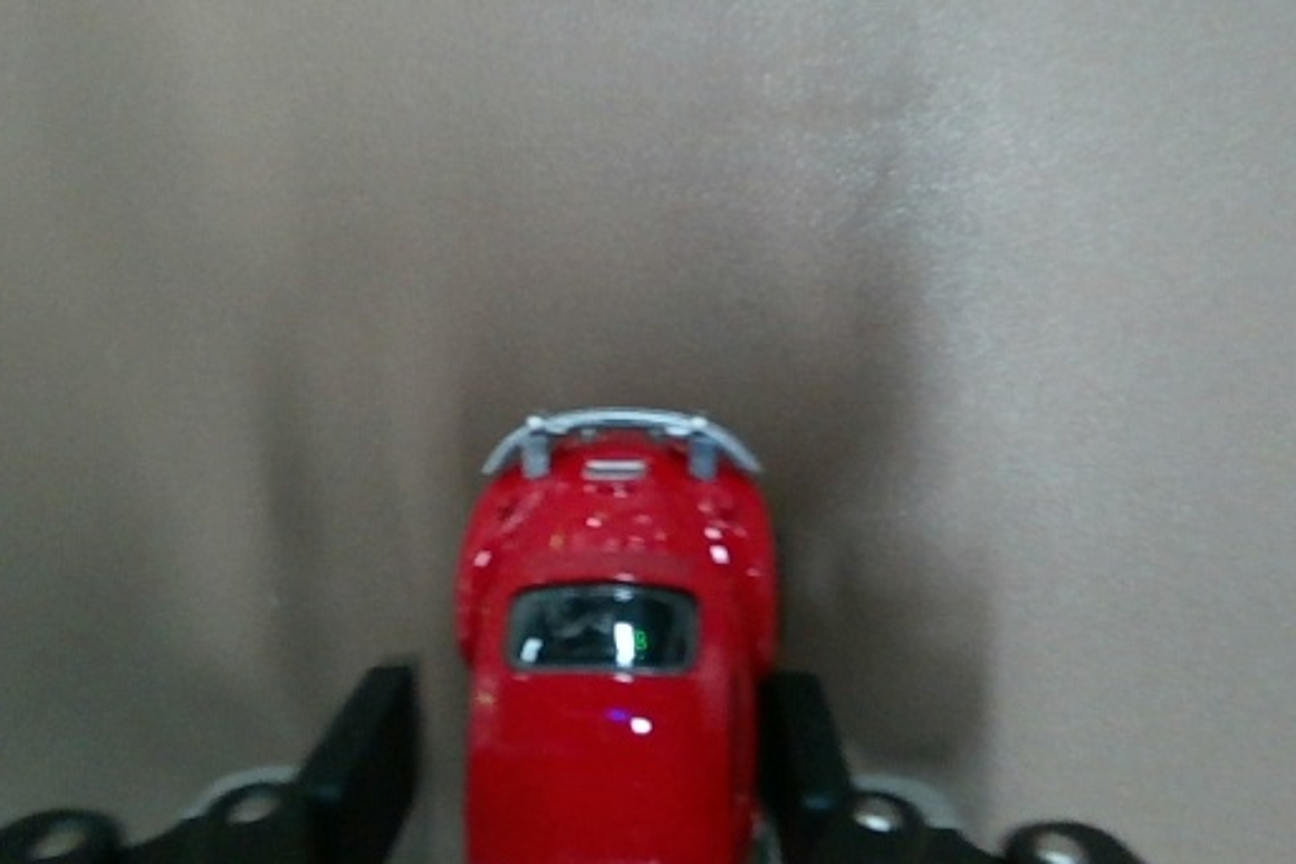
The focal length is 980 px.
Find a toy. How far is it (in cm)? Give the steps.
Position in the image: (617, 572)
Opposite edges: (473, 689), (756, 689)
Size in pixels = 756 − 473 = 283 px
Actual size ≈ 3.8 cm
Distance = focal length × actual size / size in pixels = 980 × 3.8 / 283 = 13.2 cm
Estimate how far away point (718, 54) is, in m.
0.15
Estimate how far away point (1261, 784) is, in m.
0.15
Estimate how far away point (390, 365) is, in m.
0.15
